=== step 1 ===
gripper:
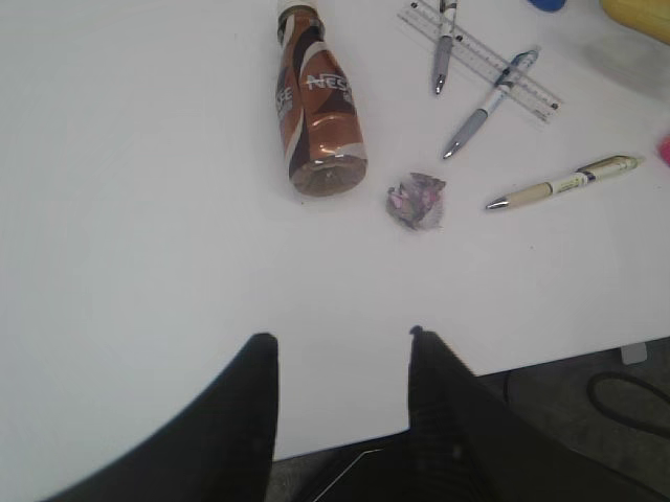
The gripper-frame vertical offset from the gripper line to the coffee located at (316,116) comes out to two centimetres up.
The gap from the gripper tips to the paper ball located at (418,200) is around twenty-seven centimetres.
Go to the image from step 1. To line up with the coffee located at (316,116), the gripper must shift left.
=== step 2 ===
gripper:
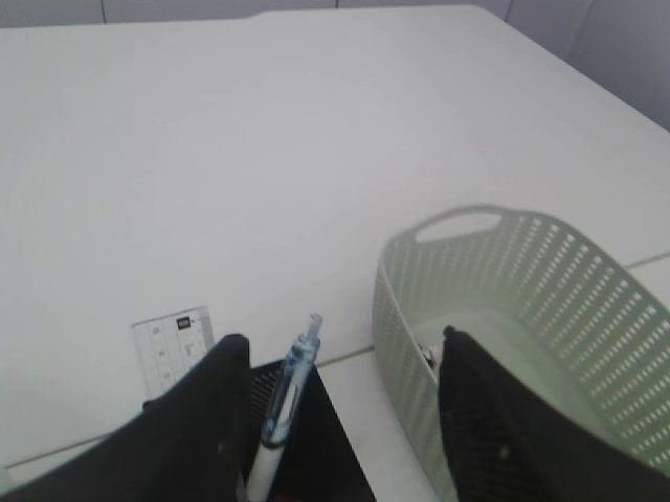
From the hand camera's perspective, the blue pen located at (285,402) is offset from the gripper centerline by seven centimetres down.
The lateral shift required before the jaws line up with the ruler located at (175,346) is seven centimetres left.
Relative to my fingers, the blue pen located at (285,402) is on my left.
